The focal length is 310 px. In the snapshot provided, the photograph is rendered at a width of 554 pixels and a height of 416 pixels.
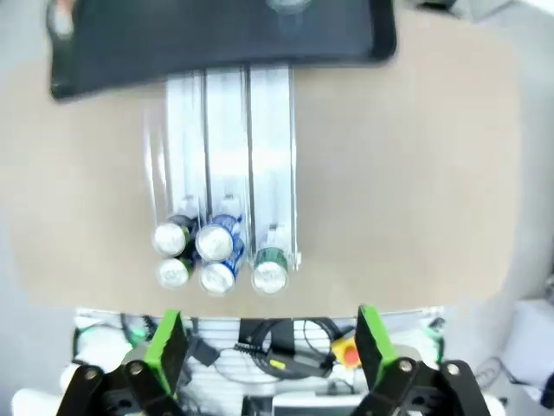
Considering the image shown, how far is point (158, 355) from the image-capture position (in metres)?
0.098

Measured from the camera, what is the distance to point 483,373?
5.572 feet

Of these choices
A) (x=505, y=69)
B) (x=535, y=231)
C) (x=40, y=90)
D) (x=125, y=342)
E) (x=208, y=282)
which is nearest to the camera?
(x=208, y=282)

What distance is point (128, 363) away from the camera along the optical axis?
0.300 ft

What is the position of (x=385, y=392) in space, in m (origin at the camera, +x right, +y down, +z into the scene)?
(0.032, 0.052, 0.080)

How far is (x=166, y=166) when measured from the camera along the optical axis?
0.538 metres

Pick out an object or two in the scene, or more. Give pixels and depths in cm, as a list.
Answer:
- tray (216, 39): 42.9 cm

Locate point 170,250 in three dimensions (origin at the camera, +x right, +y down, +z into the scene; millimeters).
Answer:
(-157, 50, 441)

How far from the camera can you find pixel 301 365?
744 millimetres

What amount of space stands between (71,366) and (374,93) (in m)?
0.890

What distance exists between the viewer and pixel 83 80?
0.451 metres

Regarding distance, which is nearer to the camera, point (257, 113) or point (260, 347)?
point (257, 113)

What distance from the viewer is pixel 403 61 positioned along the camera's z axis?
48.4 centimetres

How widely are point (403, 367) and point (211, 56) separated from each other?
477 mm

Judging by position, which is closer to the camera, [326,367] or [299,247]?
[299,247]

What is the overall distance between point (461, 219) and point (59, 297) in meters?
0.914

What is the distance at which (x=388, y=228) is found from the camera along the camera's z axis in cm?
55.5

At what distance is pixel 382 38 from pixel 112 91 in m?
0.490
